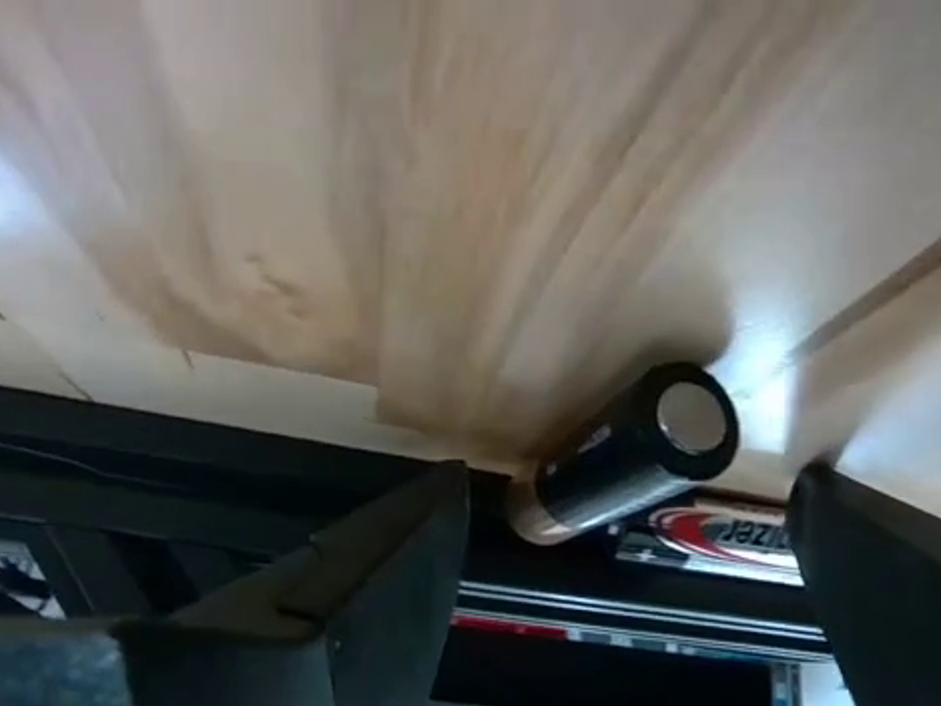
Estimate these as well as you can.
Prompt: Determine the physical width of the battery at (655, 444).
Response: 13 mm.

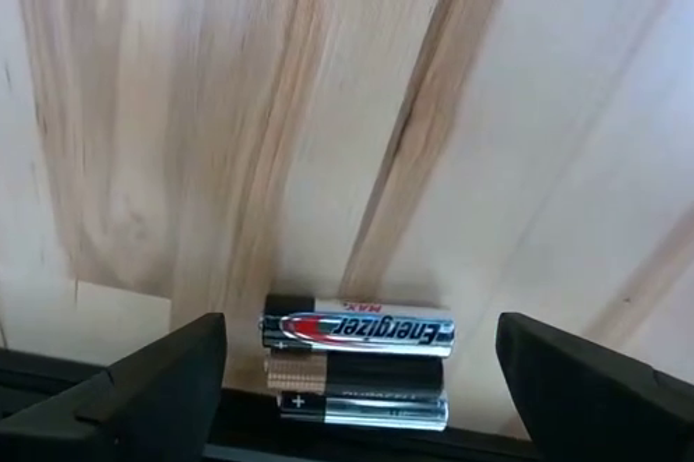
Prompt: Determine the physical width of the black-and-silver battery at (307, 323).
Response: 11 mm.

